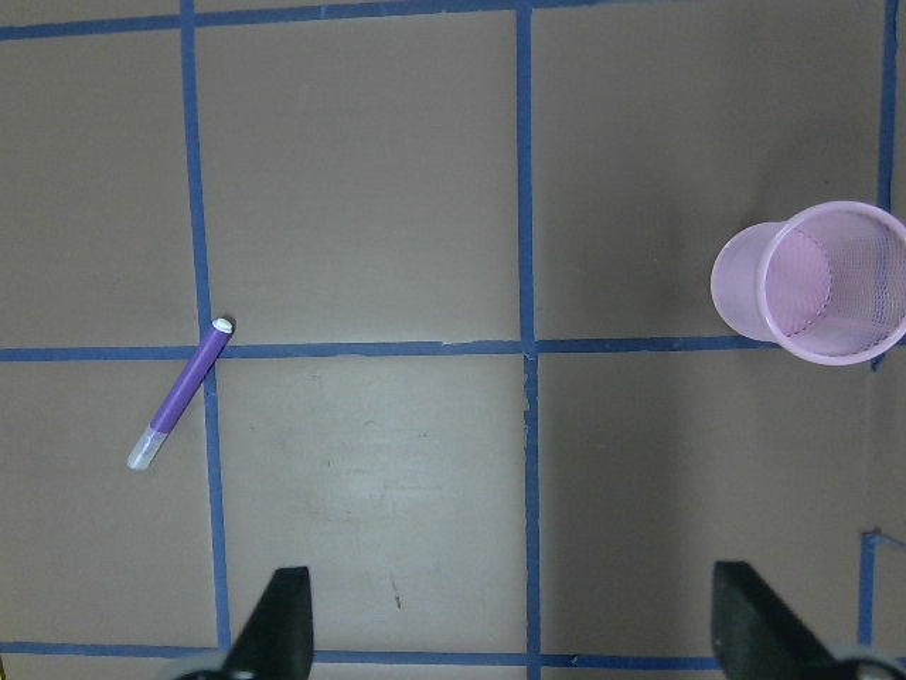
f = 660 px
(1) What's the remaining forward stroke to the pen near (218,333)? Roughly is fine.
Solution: 0.32 m.
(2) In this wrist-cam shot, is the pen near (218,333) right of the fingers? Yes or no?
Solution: No.
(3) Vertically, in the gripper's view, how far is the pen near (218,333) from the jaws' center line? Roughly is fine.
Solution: 0.03 m up.
